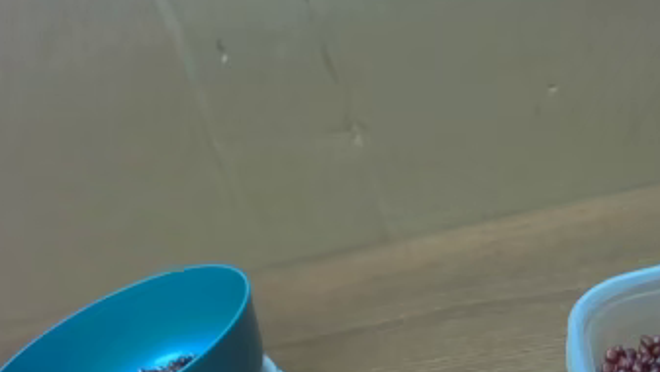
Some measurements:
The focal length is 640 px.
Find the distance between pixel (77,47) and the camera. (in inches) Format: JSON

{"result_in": 26.8}

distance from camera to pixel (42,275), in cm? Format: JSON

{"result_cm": 79.6}

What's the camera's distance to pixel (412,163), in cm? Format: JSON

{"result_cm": 62.4}

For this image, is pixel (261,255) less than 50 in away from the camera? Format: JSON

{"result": true}

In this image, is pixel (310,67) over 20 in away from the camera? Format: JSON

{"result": true}

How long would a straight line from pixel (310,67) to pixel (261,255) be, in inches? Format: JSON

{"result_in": 8.4}

